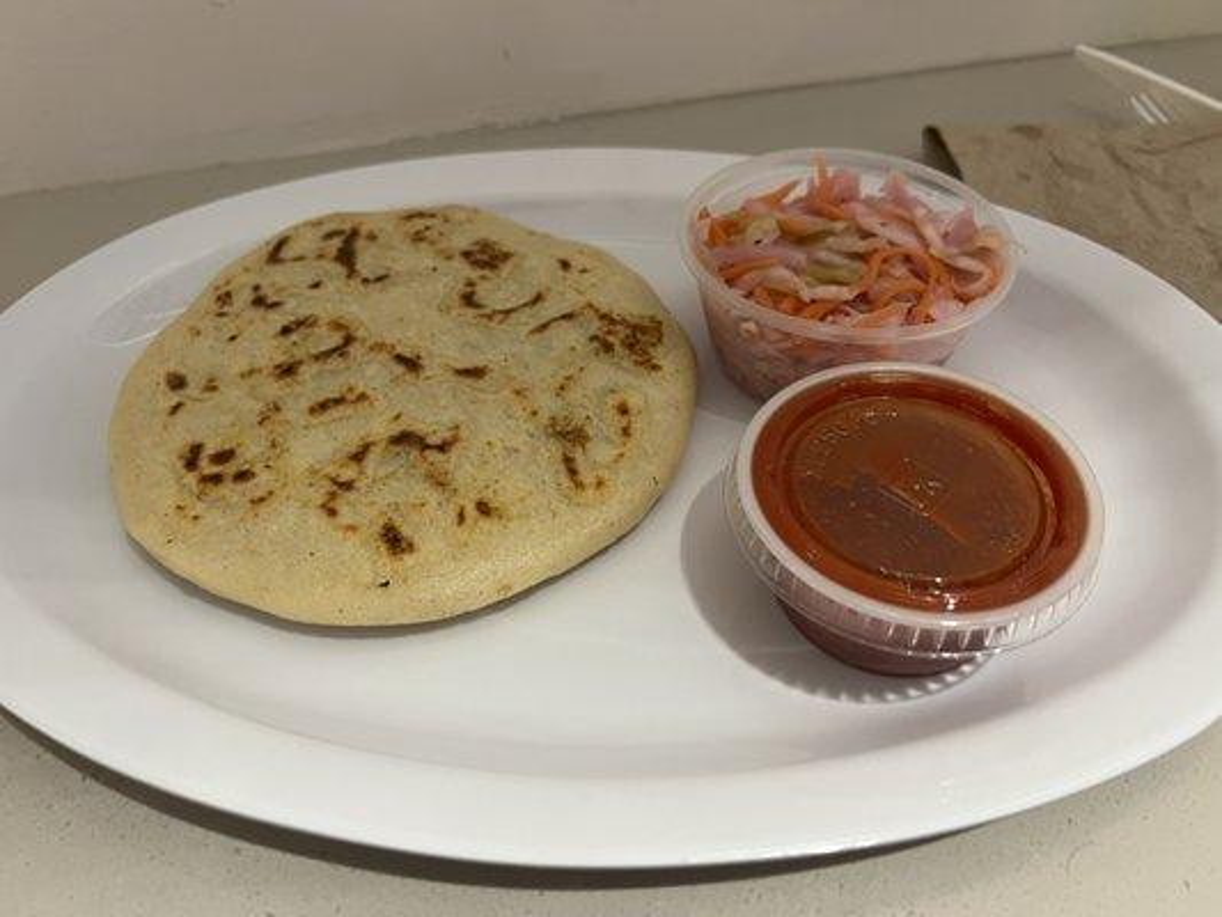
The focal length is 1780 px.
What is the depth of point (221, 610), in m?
0.378
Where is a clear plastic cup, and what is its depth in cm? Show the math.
Position in the image: (881, 620)
Edges: (734, 533), (1083, 597)
Size in the image = √((1083 - 734)² + (597 - 533)²) = 355 px
Actual size ≈ 7.0 cm
Distance = focal length × actual size / size in the image = 1780 × 7.0 / 355 = 35.1 cm
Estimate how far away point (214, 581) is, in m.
0.369
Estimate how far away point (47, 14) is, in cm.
48.0
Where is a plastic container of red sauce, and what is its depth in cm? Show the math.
Position in the image: (913, 514)
Edges: (730, 473), (1097, 560)
Size in the image = √((1097 - 730)² + (560 - 473)²) = 377 px
Actual size ≈ 7.6 cm
Distance = focal length × actual size / size in the image = 1780 × 7.6 / 377 = 35.9 cm
